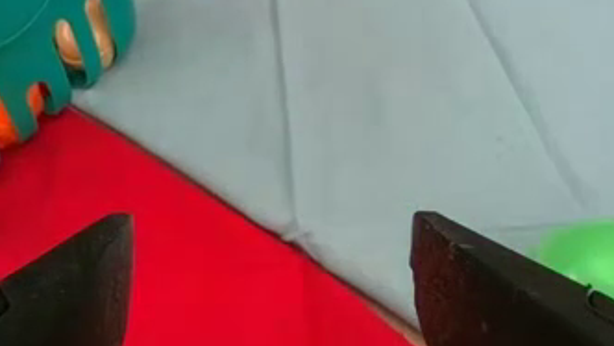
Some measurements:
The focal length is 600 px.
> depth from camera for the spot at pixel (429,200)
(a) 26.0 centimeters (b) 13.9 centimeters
(a)
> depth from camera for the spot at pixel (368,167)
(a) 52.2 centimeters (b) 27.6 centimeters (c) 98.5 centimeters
(b)
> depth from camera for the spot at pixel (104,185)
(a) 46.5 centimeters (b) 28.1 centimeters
(b)
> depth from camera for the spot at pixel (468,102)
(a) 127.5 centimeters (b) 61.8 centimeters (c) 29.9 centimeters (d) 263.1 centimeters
(c)
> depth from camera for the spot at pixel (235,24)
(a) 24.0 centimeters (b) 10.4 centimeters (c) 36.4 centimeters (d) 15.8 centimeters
(c)
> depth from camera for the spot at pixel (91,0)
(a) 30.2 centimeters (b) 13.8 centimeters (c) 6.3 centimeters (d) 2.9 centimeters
(a)
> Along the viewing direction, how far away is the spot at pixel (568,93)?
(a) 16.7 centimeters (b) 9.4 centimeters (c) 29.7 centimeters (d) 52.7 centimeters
(c)
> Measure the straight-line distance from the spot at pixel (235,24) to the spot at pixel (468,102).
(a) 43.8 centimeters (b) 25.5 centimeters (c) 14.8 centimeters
(c)
